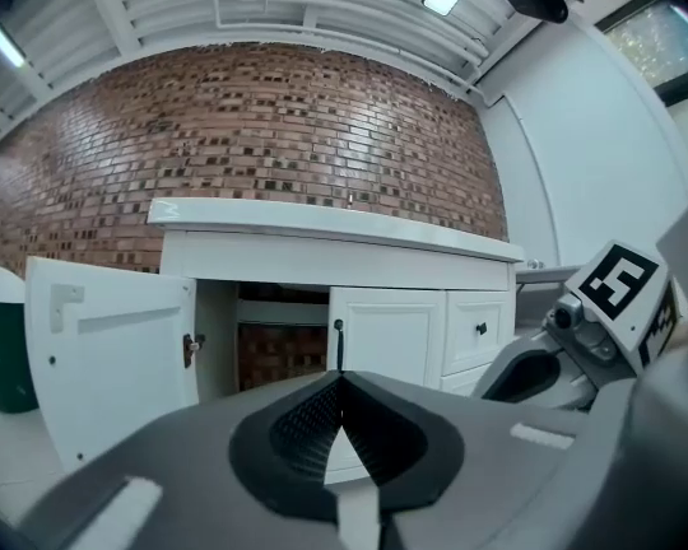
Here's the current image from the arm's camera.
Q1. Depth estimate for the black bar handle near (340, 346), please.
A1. ~14.1 in

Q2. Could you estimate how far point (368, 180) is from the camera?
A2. ~36.9 in

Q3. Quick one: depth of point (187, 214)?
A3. ~10.6 in

